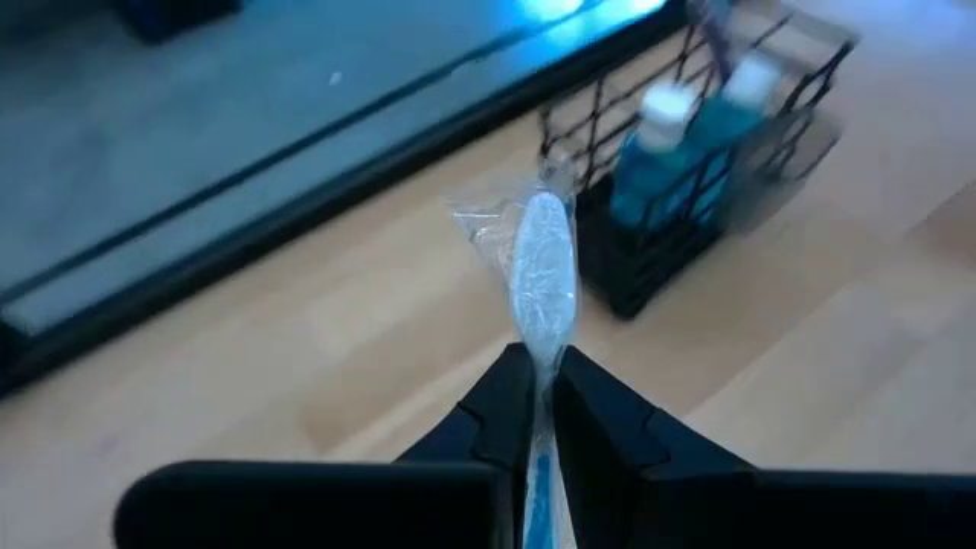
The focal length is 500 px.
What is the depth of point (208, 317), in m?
0.308
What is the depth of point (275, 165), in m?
1.665
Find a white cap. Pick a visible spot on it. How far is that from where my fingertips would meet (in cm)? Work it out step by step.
Where the fingertips would meet: pixel (538, 365), depth: about 11.0 cm
White cap: pixel (668, 99), depth: about 23.3 cm
Forward = object depth - fingertip depth = 23.3 - 11.0 = 12.3 cm
Right of the fingertips: about 7.3 cm
Down from the fingertips: about -10.4 cm
Total distance = sqrt(forward^2 + right^2 + down^2) = sqrt(12.3^2 + 7.3^2 + (-10.4)^2) = 17.7 cm
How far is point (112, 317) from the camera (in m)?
0.301
